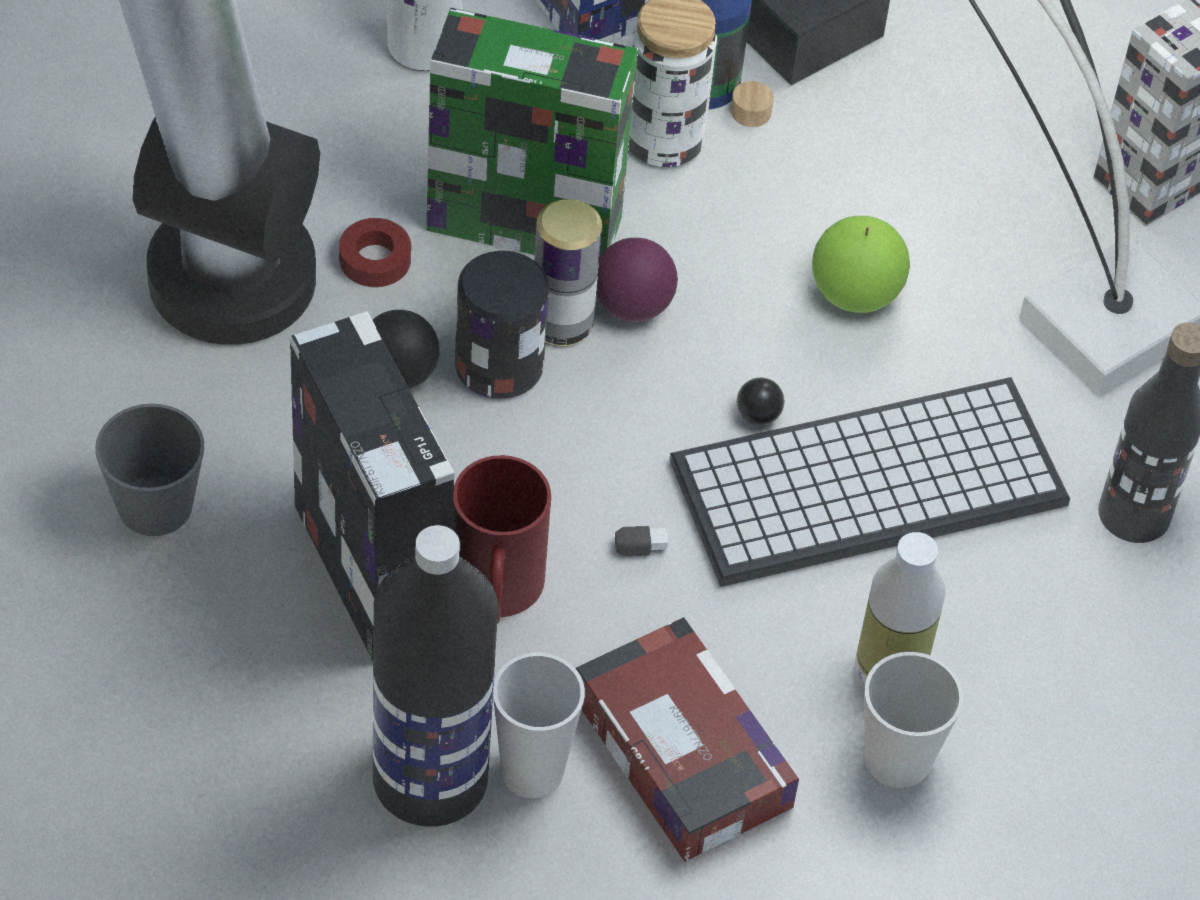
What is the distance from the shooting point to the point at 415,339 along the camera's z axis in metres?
2.709

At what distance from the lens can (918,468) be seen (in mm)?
2716

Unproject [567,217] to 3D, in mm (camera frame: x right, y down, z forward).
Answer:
(-26, -188, 2701)

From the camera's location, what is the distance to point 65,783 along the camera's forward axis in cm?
251.6

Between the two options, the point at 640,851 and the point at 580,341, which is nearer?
the point at 640,851

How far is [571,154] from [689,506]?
0.306 m

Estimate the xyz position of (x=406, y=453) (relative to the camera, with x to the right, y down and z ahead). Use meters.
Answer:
(-0.142, 0.003, 2.442)

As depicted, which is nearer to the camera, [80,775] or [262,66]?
[80,775]

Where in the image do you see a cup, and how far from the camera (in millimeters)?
[536, 721], 2532 millimeters

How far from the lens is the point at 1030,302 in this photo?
110.60 inches

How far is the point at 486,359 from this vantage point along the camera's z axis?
2.711m

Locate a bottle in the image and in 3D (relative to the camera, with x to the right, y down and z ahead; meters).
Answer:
[1155,445], at (0.433, -0.004, 2.602)

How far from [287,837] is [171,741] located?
0.123 meters

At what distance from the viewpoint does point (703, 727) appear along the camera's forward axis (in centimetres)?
252.6

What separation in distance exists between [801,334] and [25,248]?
0.660m

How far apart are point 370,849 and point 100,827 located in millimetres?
203

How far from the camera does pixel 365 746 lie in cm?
255.0

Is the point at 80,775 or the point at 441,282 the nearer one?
the point at 80,775

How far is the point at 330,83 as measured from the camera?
2.953 metres
